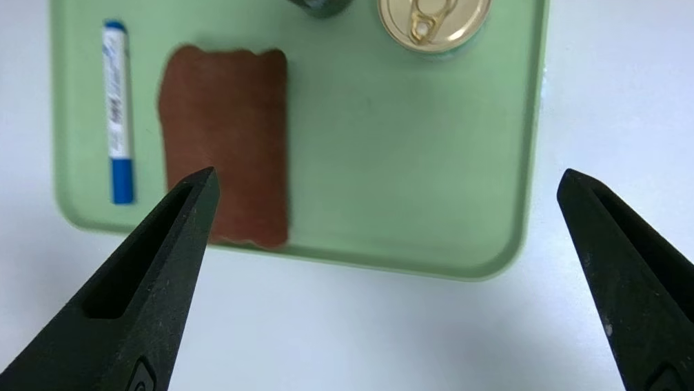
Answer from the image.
Measure the straight-line distance from the surface at (315, 322) to the surface at (138, 367).
A. 27.1 cm
B. 54.1 cm
=> A. 27.1 cm
From the camera, how far is the surface at (115, 365)?
A. 4.5 cm
B. 6.5 cm
=> B. 6.5 cm
What's the distance from my viewpoint to the surface at (380, 31)?
A. 14.8 cm
B. 30.4 cm
C. 128.8 cm
D. 62.6 cm
=> B. 30.4 cm
Depth to the surface at (315, 322), please.
A. 17.1 cm
B. 33.5 cm
C. 23.9 cm
=> B. 33.5 cm
Which object lies further away from the lens, the surface at (146, 257) or the surface at (404, 349)?
A. the surface at (404, 349)
B. the surface at (146, 257)
=> A. the surface at (404, 349)
What distance is the surface at (211, 110) from the camera at?
A. 12.6 cm
B. 43.1 cm
C. 28.6 cm
D. 19.0 cm
=> C. 28.6 cm
How far is the surface at (115, 365) to the surface at (380, 31)?
A. 65.9 cm
B. 28.1 cm
C. 100.9 cm
D. 43.0 cm
=> B. 28.1 cm
